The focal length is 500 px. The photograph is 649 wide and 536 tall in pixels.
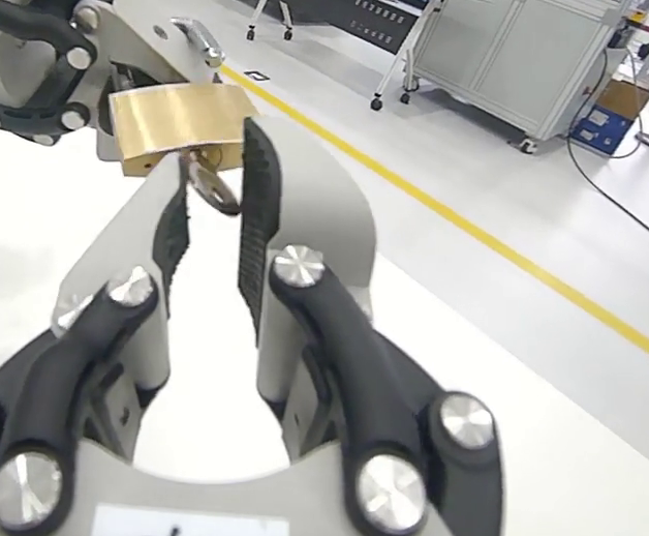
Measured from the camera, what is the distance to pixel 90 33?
5.32 inches

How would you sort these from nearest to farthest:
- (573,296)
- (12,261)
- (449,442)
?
1. (449,442)
2. (12,261)
3. (573,296)

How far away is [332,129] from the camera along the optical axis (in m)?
2.410

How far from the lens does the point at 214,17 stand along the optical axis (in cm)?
331.8

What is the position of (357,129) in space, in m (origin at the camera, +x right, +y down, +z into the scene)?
(0.192, -0.682, 2.495)

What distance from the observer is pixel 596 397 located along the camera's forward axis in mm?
1604

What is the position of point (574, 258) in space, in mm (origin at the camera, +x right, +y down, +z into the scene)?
(955, -56, 2189)

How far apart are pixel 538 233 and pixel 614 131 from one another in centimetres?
151.8

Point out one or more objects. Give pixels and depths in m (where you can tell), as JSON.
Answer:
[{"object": "small key", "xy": [215, 189]}, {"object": "brass padlock", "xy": [182, 127], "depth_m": 0.136}]

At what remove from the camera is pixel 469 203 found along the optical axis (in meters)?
2.262

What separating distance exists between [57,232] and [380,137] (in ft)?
7.595

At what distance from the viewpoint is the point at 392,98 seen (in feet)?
9.942

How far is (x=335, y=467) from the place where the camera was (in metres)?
0.068

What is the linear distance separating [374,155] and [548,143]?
1426 millimetres

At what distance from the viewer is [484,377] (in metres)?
0.422

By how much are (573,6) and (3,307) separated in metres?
3.127

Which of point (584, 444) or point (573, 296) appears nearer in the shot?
point (584, 444)

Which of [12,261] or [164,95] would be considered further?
[12,261]
